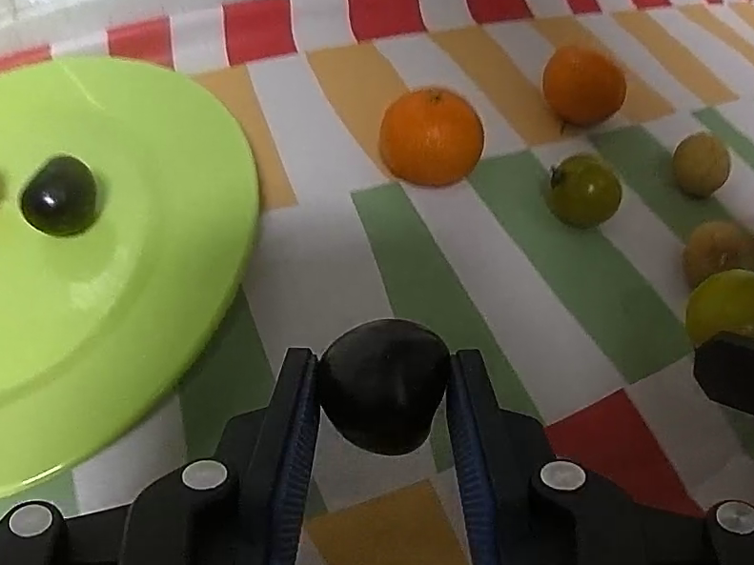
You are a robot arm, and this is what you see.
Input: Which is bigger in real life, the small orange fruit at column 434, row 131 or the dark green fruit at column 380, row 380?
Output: the small orange fruit
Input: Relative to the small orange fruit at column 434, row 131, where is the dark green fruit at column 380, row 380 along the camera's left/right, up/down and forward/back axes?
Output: 2.0 centimeters left, 6.3 centimeters down and 10.8 centimeters back
